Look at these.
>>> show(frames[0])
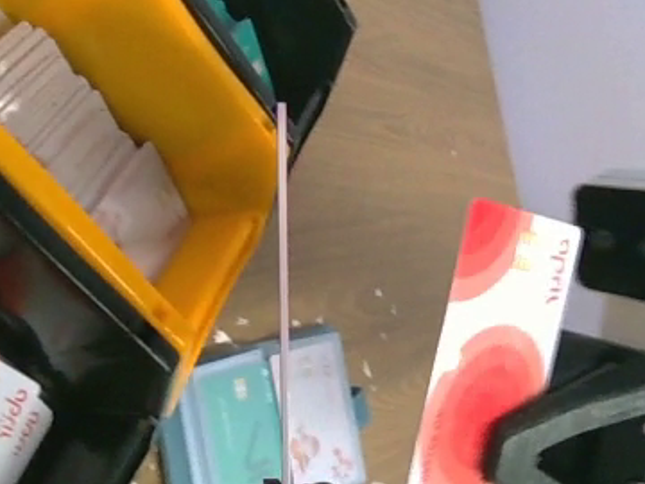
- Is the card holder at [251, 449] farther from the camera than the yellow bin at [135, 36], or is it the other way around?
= card holder
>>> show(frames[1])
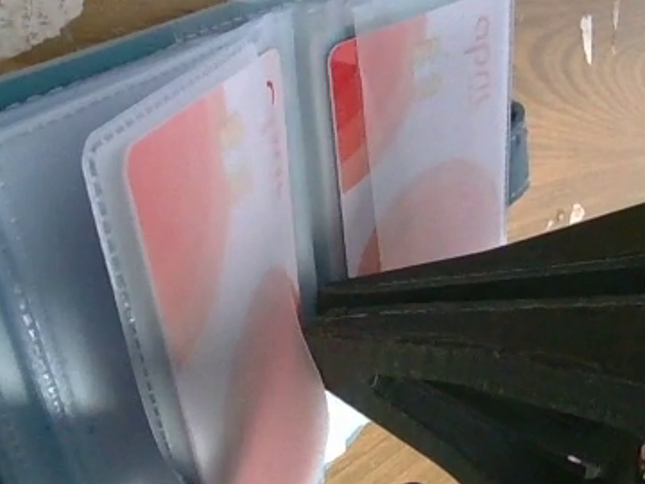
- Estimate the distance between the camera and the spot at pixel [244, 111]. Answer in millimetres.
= 104
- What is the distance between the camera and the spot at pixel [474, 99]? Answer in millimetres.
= 160
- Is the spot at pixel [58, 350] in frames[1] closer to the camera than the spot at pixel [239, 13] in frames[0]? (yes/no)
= yes
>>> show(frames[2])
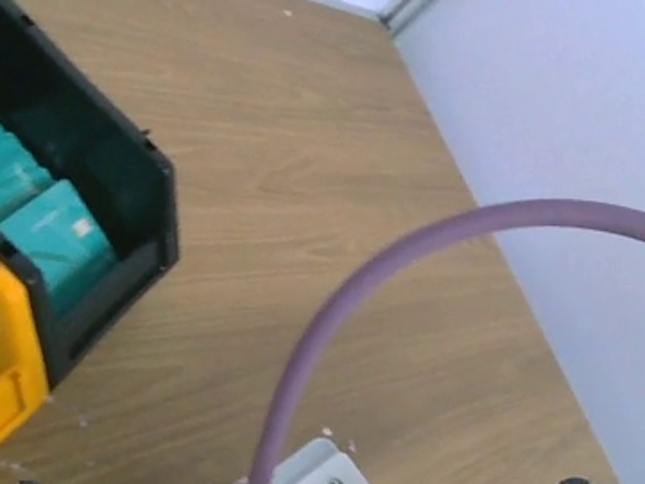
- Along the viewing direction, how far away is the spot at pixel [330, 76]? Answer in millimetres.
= 706
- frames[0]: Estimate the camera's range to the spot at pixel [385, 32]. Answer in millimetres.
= 622
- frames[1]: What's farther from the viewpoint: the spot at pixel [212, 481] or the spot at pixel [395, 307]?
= spot at pixel [395, 307]
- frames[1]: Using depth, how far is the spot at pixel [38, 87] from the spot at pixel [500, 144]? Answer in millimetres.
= 116
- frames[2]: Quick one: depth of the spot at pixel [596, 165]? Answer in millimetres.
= 744
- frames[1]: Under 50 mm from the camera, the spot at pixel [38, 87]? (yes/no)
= no
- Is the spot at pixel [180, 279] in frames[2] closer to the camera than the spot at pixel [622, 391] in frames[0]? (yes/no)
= no
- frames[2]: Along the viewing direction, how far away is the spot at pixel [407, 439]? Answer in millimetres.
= 511
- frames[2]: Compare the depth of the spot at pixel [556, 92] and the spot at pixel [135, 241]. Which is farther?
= spot at pixel [556, 92]
